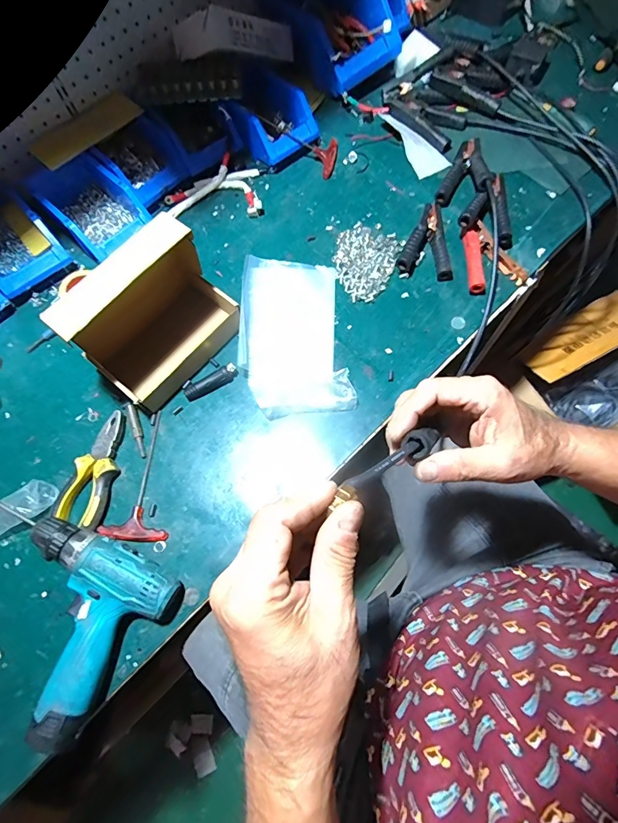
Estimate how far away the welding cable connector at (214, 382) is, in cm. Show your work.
Edge pixels: (185, 396), (236, 368)
Physical span ≈ 8.6 cm
Apparent span = sqrt((236 - 185)^2 + (396 - 368)^2) = 58 px
Focal length ≈ 400 px
Distance from the camera = focal length * physical span / apparent span = 400 * 8.6 / 58 = 59.3 cm
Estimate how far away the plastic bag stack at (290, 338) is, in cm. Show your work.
Edge pixels: (276, 260), (276, 419)
Physical span ≈ 24.0 cm
Apparent span = 419 - 260 = 159 px
Distance from the camera = focal length * physical span / apparent span = 400 * 24.0 / 159 = 60.4 cm
